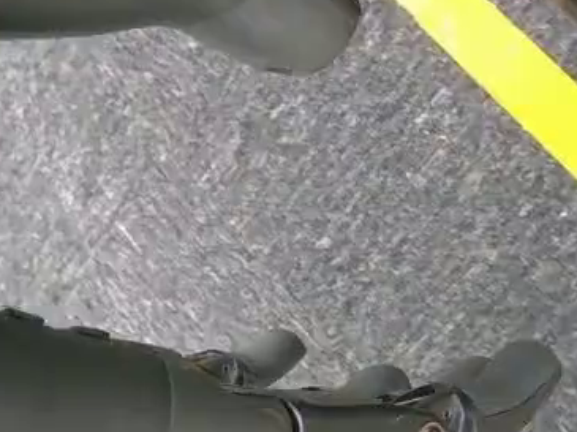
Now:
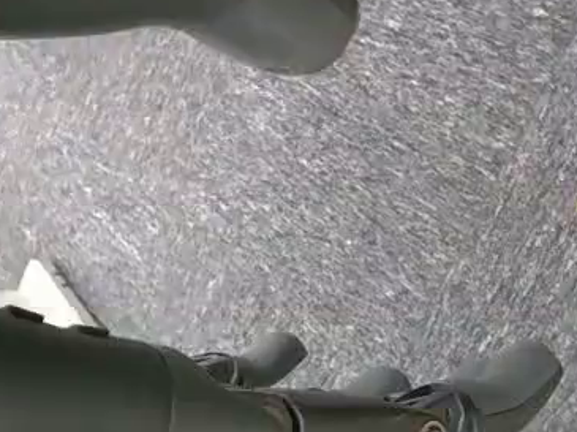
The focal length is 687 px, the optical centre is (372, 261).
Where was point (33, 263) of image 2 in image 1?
out of view
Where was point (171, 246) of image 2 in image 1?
out of view
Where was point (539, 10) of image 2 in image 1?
out of view
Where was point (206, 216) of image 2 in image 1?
out of view
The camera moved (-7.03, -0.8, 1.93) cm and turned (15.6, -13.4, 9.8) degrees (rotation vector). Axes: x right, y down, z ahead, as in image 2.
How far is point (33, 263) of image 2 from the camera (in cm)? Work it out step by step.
Same point in image 1: out of view, so can't triangulate
Estimated depth ≈ 110.0 cm
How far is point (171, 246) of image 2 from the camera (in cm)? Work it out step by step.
Same point in image 1: out of view, so can't triangulate
Estimated depth ≈ 92.4 cm
